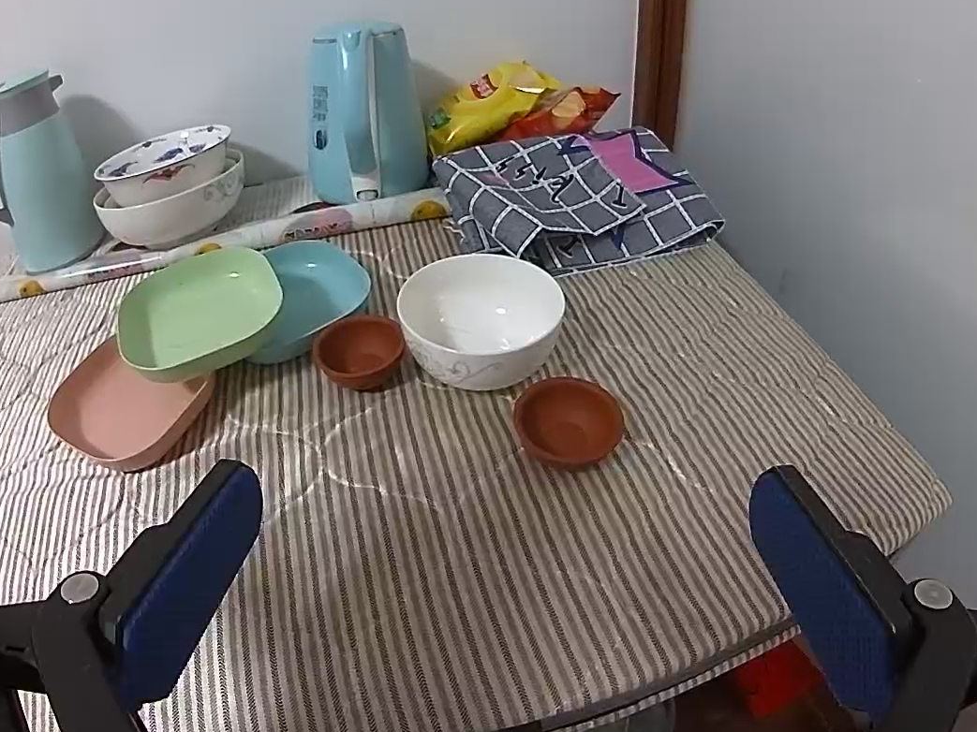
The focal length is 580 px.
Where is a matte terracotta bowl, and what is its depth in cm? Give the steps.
Location: (569, 422)
Edge pixels: (514, 423), (623, 423)
Apparent span = 623 - 514 = 109 px
Real span ≈ 7.2 cm
Distance from the camera = focal length × real span / apparent span = 580 × 7.2 / 109 = 38.3 cm
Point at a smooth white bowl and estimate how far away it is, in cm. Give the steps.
Location: (481, 320)
Edge pixels: (399, 322), (561, 322)
Apparent span = 561 - 399 = 162 px
Real span ≈ 11.9 cm
Distance from the camera = focal length × real span / apparent span = 580 × 11.9 / 162 = 42.6 cm
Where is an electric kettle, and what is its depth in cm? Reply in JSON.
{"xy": [366, 139], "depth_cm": 55.9}
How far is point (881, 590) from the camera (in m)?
0.065
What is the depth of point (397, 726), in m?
0.234
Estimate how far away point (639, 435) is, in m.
0.394
